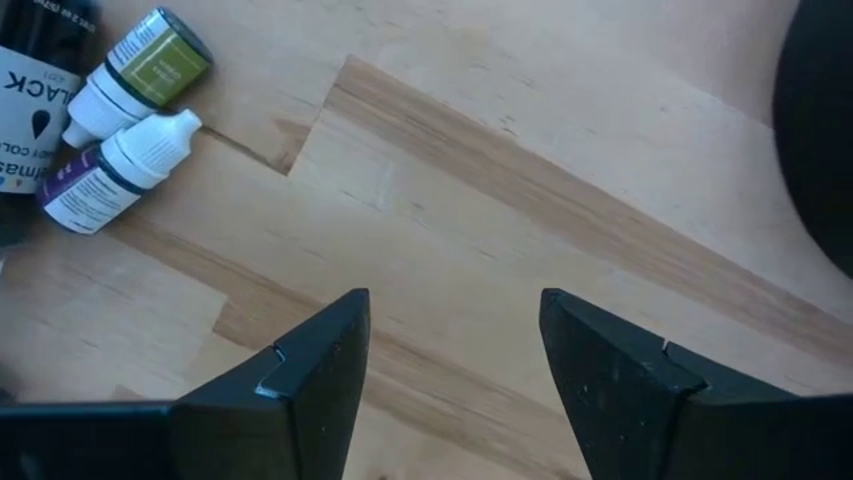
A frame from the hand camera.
Q: For the dark bottle at column 45, row 27 to come early in a sideways sweep across the picture, which side should the sweep start on, left or right?
A: left
Q: Want the dark bottle at column 45, row 27 closer to the image centre? Push it from which side, right or left?
A: left
